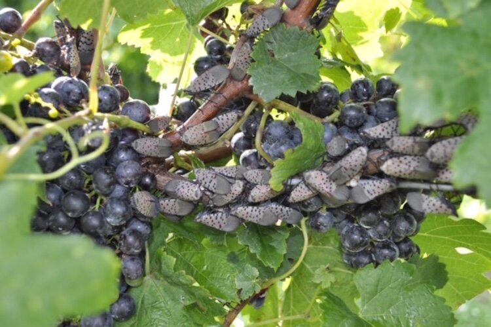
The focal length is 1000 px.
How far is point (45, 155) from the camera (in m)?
0.439
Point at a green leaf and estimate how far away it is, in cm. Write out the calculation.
Pixel: (300, 152)
Edge pixels: (275, 189), (319, 122)
Size in pixels = sqrt((319 - 275)^2 + (189 - 122)^2) = 80 px
Real size ≈ 3.6 cm
Distance from the camera = focal length * real size / size in pixels = 1000 * 3.6 / 80 = 45.0 cm
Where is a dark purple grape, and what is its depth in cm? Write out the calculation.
Pixel: (137, 111)
Edge pixels: (122, 106), (150, 115)
Size in pixels = sqrt((150 - 122)^2 + (115 - 106)^2) = 29 px
Real size ≈ 1.4 cm
Distance from the camera = focal length * real size / size in pixels = 1000 * 1.4 / 29 = 48.3 cm
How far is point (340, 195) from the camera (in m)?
0.451
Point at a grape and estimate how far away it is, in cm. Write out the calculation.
Pixel: (354, 238)
Edge pixels: (342, 230), (367, 246)
Size in pixels = sqrt((367 - 342)^2 + (246 - 230)^2) = 30 px
Real size ≈ 1.4 cm
Distance from the camera = focal length * real size / size in pixels = 1000 * 1.4 / 30 = 46.7 cm
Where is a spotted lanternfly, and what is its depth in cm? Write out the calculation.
Pixel: (409, 168)
Edge pixels: (381, 165), (436, 172)
Size in pixels = sqrt((436 - 381)^2 + (172 - 165)^2) = 55 px
Real size ≈ 2.4 cm
Distance from the camera = focal length * real size / size in pixels = 1000 * 2.4 / 55 = 43.6 cm
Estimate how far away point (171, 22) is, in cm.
58.2
